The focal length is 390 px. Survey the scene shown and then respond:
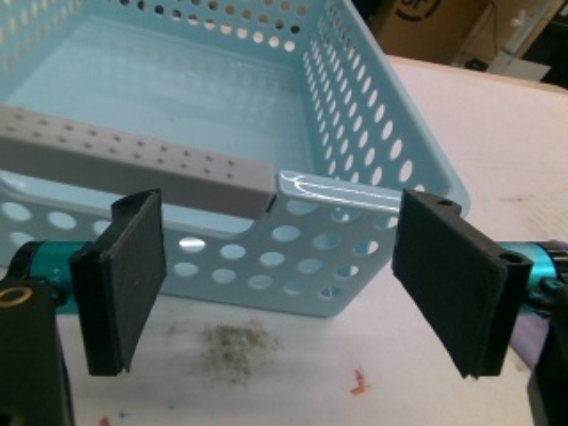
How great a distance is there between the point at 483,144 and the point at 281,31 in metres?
0.223

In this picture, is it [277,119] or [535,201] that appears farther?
[535,201]

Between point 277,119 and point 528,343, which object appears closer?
point 528,343

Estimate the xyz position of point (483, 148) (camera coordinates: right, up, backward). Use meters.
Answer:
(0.189, 0.062, -0.385)

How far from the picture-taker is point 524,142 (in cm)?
42.8

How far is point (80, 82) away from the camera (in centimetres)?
25.6

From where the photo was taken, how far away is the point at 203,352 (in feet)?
0.496

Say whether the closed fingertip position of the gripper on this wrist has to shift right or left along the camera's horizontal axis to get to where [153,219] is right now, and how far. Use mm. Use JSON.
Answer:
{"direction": "left", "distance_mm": 28}

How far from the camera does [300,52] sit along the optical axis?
370 mm

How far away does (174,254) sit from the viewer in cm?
14.7

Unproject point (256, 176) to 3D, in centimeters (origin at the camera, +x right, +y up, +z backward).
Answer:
(-0.9, 1.1, -11.8)

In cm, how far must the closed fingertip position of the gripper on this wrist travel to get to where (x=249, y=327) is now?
6.9

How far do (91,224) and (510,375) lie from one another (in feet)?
0.662

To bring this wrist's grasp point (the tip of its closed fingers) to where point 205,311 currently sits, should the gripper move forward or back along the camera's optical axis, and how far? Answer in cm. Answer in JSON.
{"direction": "forward", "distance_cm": 5.1}

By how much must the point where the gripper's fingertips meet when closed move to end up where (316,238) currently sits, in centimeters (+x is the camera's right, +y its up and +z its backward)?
(1.4, -0.2, -3.3)

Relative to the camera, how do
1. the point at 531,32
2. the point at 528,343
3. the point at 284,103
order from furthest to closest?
the point at 531,32 > the point at 284,103 > the point at 528,343

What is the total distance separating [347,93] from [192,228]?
0.531ft

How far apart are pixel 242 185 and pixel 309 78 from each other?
0.821ft

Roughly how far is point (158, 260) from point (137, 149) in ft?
0.121

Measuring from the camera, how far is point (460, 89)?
496 millimetres

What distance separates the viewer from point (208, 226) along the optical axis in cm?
20.0

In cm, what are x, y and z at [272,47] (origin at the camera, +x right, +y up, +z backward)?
(-1.2, 15.9, -36.9)

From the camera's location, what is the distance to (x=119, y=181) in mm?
109

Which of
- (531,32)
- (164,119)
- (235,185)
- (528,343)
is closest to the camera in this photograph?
(235,185)

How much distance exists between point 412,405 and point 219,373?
8.3 centimetres

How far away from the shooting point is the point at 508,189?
1.109ft

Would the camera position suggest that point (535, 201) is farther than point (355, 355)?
Yes
